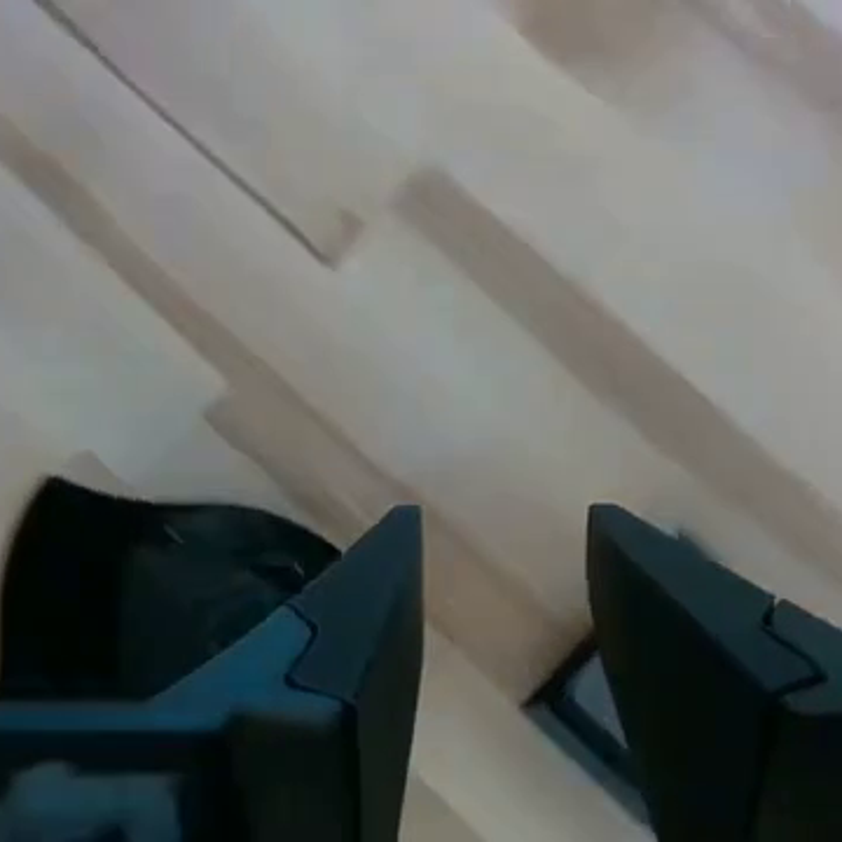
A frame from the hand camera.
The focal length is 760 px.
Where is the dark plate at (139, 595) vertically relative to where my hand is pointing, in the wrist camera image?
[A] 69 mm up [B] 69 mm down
B
